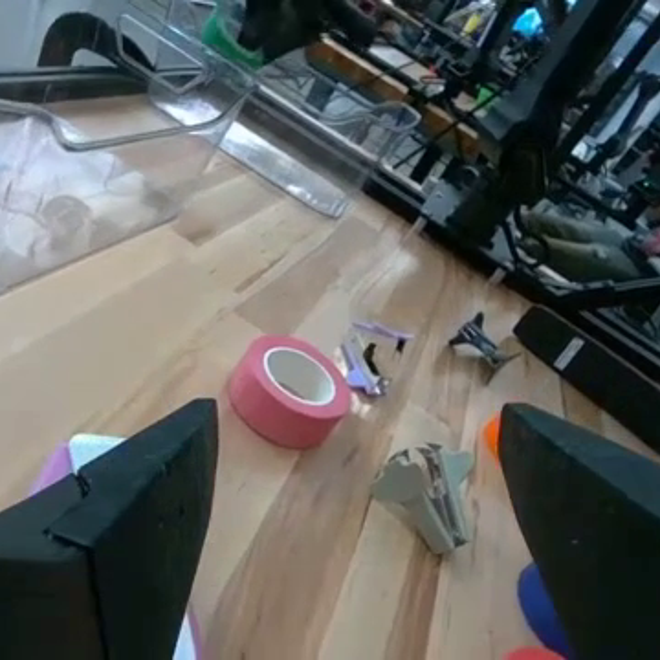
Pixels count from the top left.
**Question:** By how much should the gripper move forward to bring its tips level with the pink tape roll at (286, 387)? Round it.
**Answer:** Approximately 0.20 meters

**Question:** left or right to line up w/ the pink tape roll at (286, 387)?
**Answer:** Left

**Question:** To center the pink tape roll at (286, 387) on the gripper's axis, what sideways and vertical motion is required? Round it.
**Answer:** Left: 0.02 meters, then down: 0.08 meters

